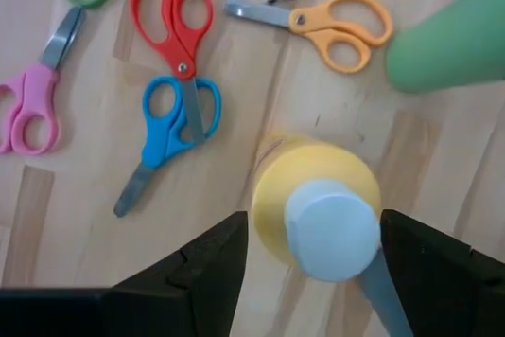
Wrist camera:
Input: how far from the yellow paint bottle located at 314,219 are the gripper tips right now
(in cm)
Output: About 2.3 cm
